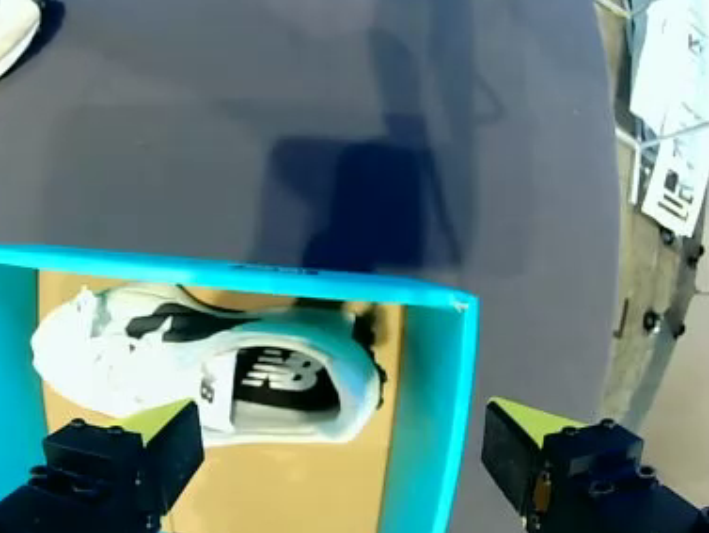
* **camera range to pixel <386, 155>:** 33.6 centimetres
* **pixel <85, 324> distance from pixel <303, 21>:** 32.6 centimetres
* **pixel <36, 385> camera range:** 29.6 centimetres
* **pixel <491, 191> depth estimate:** 34.5 centimetres
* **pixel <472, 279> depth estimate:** 34.4 centimetres
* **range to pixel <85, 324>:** 23.9 centimetres
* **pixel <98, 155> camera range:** 31.2 centimetres
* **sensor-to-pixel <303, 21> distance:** 32.7 centimetres
